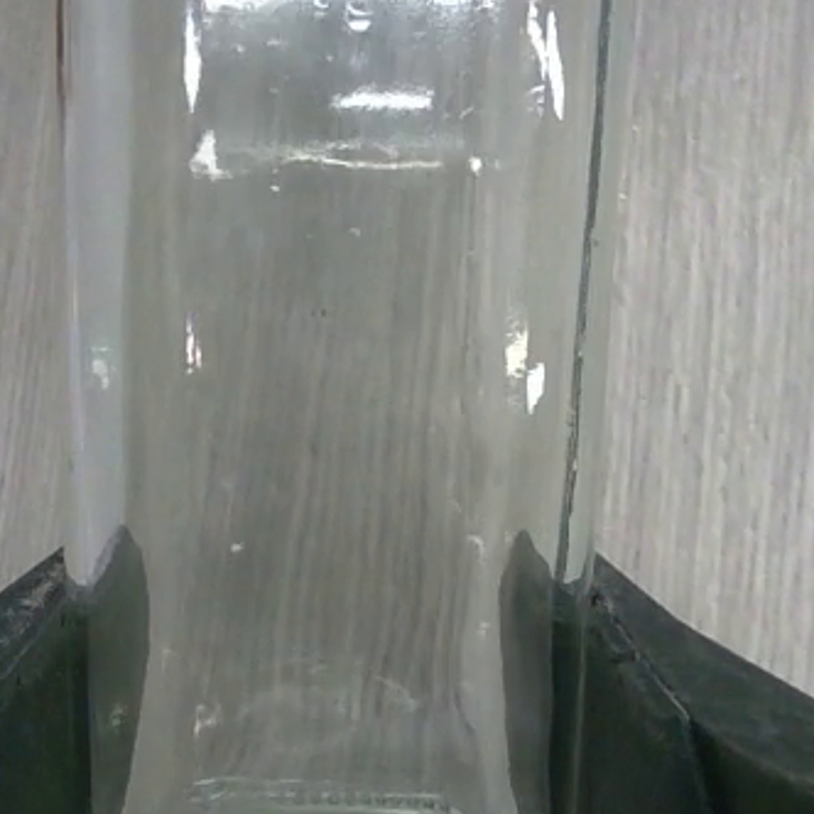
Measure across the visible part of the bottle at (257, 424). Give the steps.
Real span ≈ 10.7 cm
Opposite edges: (74, 424), (597, 424)
Span in pixels = 597 - 74 = 523 px
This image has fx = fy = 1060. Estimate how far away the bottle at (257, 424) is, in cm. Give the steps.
Depth = focal length * real span / span in pixels = 1060 * 10.7 / 523 = 21.7 cm
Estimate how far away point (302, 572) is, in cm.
20.9
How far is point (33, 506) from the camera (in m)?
0.22
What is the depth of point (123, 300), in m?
0.22
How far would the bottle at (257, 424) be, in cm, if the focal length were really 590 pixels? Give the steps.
Depth = focal length * real span / span in pixels = 590 * 10.7 / 523 = 12.1 cm
